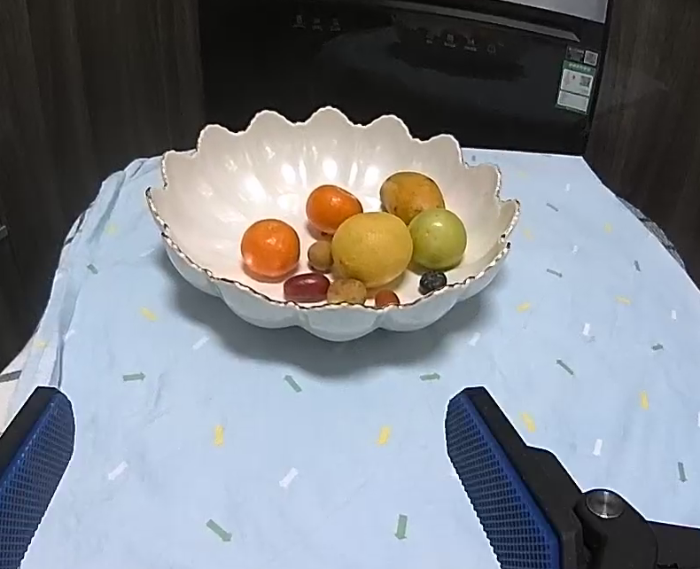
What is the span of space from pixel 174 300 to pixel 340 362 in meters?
0.132

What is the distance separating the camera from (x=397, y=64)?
693mm

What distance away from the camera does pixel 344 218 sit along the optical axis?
17.01 inches

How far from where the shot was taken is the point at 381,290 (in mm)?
405

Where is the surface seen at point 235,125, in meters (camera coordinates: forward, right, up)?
(0.837, -0.181, 0.256)

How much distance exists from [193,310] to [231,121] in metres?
0.540

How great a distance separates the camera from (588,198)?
1.798ft

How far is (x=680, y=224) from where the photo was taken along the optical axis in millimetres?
674

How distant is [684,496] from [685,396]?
3.44 inches

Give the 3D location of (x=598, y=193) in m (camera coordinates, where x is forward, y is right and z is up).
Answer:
(0.555, 0.279, 0.094)

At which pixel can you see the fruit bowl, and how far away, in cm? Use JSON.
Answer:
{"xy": [267, 168], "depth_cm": 48.7}

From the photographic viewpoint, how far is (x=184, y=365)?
0.337m

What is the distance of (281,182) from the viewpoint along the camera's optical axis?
0.491m

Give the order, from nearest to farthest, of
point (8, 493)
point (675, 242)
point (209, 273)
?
1. point (8, 493)
2. point (209, 273)
3. point (675, 242)

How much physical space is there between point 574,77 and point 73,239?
0.608 metres

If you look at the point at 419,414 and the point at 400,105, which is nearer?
the point at 419,414

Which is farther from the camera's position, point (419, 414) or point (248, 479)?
point (419, 414)

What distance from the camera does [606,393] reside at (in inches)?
13.57
